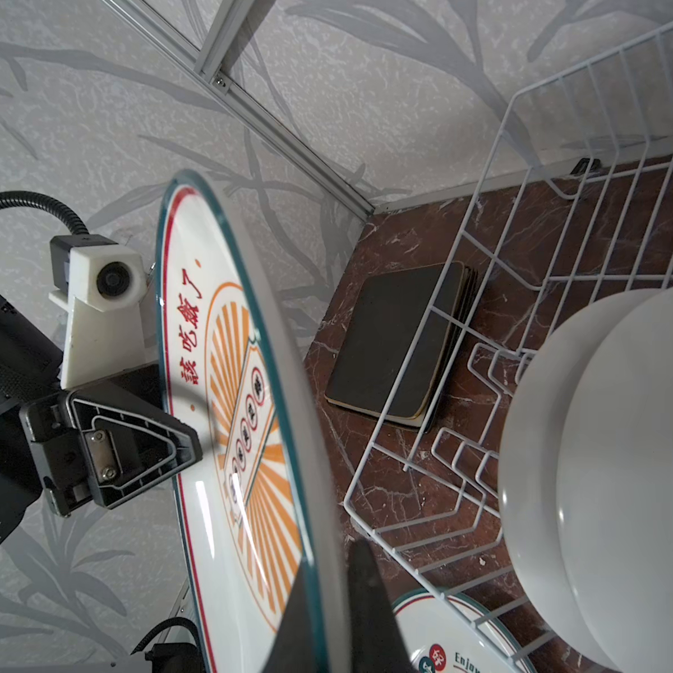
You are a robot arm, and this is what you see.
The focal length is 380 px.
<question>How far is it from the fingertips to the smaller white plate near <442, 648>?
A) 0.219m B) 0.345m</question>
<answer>B</answer>
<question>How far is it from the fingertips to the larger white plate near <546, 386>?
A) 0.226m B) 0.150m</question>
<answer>B</answer>
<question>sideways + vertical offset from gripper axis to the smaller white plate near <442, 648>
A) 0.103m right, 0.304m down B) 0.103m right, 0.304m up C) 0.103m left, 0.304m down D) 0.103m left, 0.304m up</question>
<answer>A</answer>
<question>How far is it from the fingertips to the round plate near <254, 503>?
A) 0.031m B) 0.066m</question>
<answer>B</answer>
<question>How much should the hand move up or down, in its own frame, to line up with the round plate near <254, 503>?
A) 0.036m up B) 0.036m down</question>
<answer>B</answer>
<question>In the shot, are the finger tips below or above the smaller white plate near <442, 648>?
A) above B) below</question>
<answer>A</answer>
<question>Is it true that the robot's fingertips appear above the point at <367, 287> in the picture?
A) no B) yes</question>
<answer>A</answer>
